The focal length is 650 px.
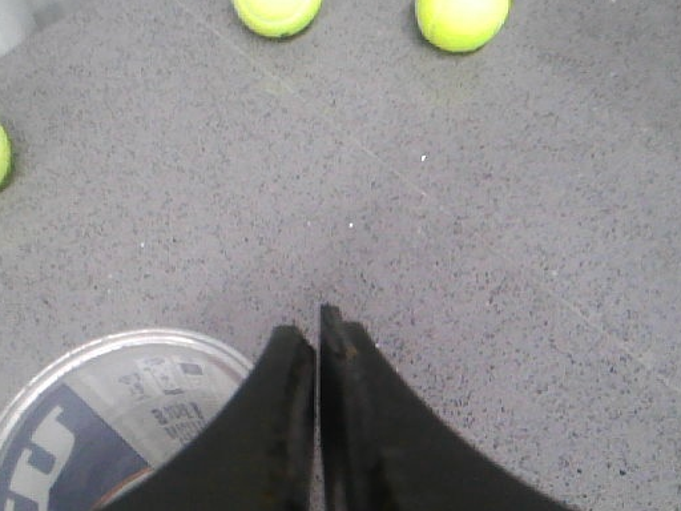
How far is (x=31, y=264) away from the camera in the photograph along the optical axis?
41.4 centimetres

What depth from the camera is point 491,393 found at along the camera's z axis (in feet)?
1.257

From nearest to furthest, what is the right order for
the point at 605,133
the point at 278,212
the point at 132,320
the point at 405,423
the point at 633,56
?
the point at 405,423 → the point at 132,320 → the point at 278,212 → the point at 605,133 → the point at 633,56

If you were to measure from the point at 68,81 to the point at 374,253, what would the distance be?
268 mm

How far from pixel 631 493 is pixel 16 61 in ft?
1.647

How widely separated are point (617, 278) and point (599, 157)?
0.091m

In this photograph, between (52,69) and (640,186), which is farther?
(52,69)

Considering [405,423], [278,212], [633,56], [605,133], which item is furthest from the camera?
[633,56]

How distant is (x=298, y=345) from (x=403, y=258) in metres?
0.310

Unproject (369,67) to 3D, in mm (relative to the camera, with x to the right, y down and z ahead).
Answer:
(22, -143, 490)

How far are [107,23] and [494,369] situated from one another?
15.36 inches

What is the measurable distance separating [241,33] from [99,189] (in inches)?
6.62

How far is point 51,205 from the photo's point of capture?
0.433m

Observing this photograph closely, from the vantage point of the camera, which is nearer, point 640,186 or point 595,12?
point 640,186

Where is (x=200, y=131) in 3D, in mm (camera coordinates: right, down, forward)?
(-101, -89, 462)

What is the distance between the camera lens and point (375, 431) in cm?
8.2

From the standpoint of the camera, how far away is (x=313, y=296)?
1.336 feet

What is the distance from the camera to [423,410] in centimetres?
8.9

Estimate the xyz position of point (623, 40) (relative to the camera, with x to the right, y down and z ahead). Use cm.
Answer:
(21.7, -16.5, 50.5)

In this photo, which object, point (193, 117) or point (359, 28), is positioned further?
point (359, 28)

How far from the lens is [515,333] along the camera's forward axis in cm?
39.9

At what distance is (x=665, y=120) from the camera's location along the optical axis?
18.57 inches

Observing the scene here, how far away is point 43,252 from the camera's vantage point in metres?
0.418
